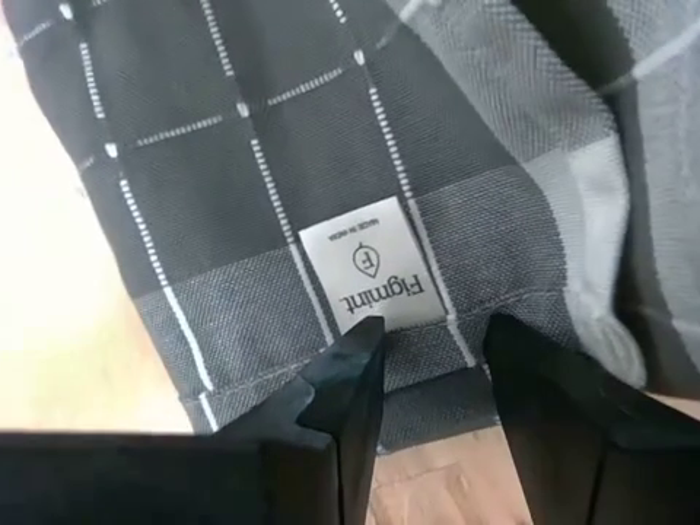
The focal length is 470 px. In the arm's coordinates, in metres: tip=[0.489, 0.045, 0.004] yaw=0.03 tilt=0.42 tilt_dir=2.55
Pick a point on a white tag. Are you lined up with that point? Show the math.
White tag: pixel (362, 250)
Spot straight below the gripper: (441, 344)
Gap right in the image ≈ -0.017 m
Gap up in the image ≈ 0.023 m
Image right, in the arm's axes = (cos(yaw), sin(yaw)) = (cos(0.03), sin(0.03)) = (1.000, 0.030)
Image up, in the arm's axes = (-sin(yaw), cos(yaw)) = (-0.030, 1.000)
Move = gap right × image right + gap up × image up = -0.017 × (1.000, 0.030) + 0.023 × (-0.030, 1.000) = (-0.018, 0.022) m
Target = tip + move = (0.489, 0.045) + (-0.018, 0.022) = (0.471, 0.067) m
Distance to move = √((-0.018)² + 0.022²) = 0.028 m
Lined up (within 0.02 m)? 0.028 ≥ 0.02, so no
